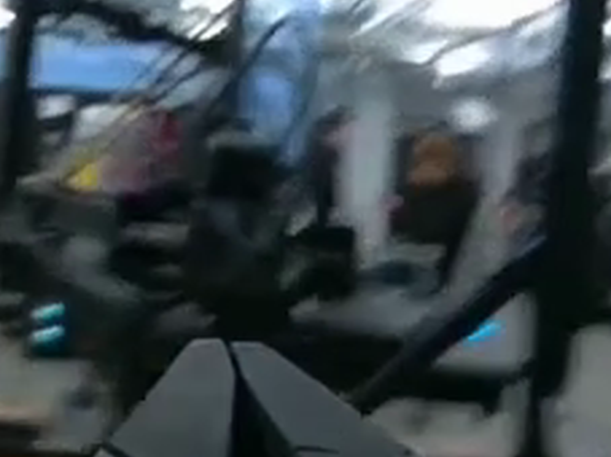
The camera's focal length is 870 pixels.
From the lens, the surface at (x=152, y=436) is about 8 cm away.
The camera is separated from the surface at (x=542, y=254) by 79 cm.
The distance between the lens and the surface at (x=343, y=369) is 80 cm.
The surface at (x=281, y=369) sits 10 cm from the camera.
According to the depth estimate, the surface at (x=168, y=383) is 9 cm from the camera.
